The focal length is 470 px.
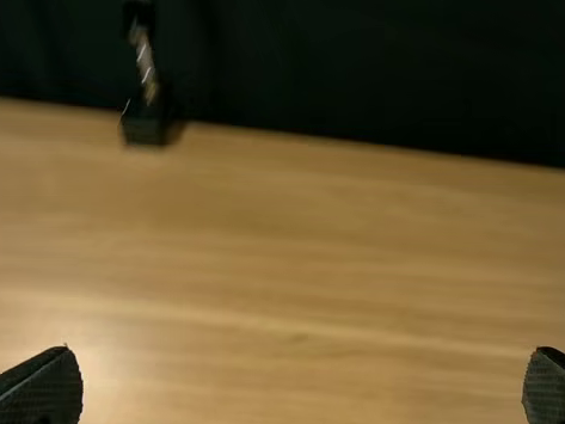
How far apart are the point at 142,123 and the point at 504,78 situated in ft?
1.43

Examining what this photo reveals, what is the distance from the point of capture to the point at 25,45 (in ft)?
2.19

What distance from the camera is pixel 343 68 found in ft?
1.97

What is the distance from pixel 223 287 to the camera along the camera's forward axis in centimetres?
41.5

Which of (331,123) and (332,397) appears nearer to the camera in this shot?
(332,397)

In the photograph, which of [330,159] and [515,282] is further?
[330,159]

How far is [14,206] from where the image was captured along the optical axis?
464 mm

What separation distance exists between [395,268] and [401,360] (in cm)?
9.0

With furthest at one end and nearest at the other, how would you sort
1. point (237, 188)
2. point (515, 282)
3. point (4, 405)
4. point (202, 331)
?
point (237, 188), point (515, 282), point (202, 331), point (4, 405)

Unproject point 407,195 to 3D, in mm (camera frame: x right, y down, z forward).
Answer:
(136, -18, 497)

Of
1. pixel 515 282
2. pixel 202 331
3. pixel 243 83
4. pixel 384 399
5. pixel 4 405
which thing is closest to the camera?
pixel 4 405

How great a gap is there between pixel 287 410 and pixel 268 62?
440mm

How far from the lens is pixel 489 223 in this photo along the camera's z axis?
475mm

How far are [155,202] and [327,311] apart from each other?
205 mm

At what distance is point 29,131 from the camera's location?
1.744 ft

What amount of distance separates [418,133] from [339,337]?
36.5 cm

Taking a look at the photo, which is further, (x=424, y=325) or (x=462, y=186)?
(x=462, y=186)

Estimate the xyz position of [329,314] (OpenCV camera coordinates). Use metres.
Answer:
(0.041, 0.089, 0.403)

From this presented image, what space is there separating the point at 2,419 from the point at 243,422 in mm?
296

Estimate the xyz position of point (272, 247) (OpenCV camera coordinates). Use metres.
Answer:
(-0.009, 0.034, 0.444)

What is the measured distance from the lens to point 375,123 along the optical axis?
649 mm

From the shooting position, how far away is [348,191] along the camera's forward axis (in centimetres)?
49.5

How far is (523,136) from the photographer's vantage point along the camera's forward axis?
0.61m
